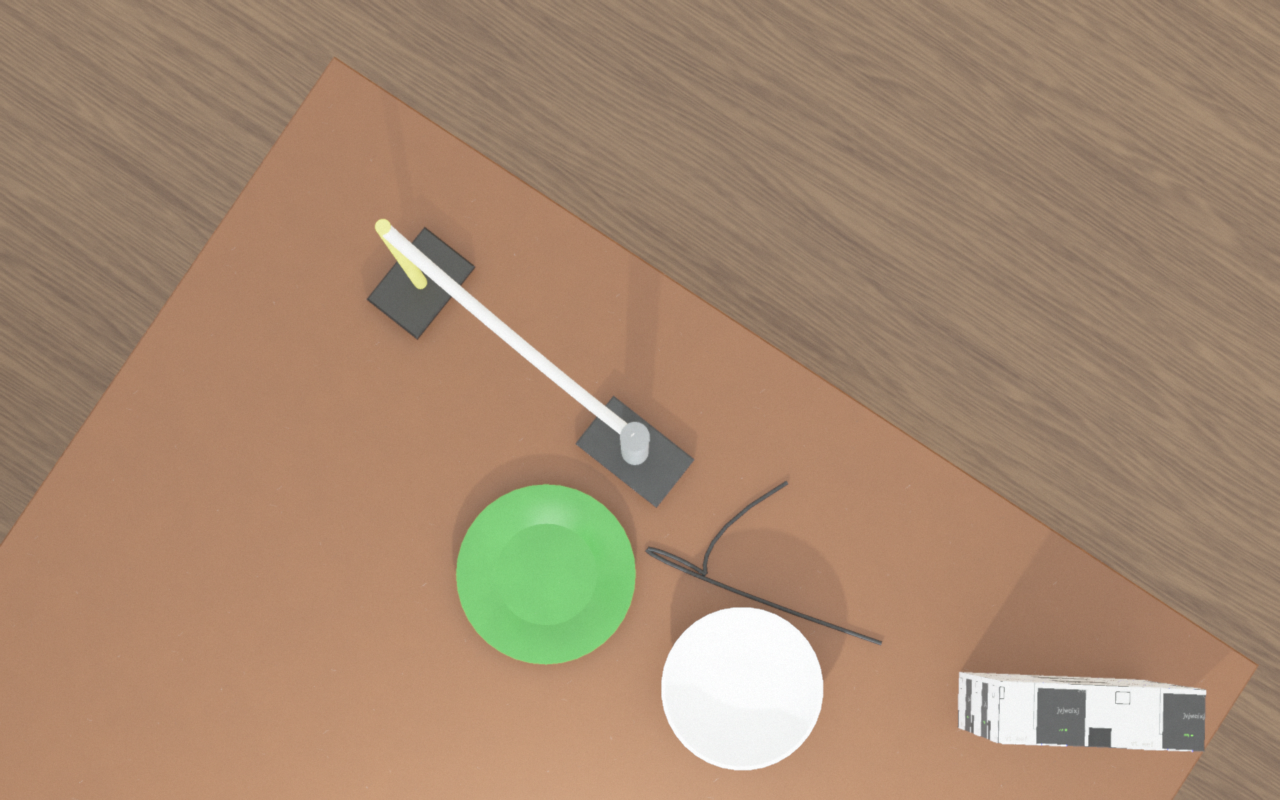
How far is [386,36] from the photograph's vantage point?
3.571 meters

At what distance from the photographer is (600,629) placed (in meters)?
2.583

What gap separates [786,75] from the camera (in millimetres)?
3567

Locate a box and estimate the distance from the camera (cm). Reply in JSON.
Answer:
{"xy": [1082, 711], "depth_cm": 230.1}

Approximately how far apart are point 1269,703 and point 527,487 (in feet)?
4.554

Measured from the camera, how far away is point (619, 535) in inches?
101.94

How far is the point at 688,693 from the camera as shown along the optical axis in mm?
2581

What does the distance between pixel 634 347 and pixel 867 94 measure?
1071mm

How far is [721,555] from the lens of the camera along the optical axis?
2603mm

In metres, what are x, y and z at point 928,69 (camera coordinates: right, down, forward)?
(0.413, -0.473, 3.568)

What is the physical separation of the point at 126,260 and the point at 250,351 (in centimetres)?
99.0

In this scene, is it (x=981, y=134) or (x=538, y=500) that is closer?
(x=538, y=500)

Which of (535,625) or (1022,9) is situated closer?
(535,625)

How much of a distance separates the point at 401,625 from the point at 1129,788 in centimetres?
77.4

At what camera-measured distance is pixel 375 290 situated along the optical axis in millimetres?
2611

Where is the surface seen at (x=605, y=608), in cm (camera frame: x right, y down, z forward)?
(-3.6, 21.6, 258.8)

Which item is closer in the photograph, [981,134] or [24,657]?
[24,657]

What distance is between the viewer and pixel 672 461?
2.596 meters
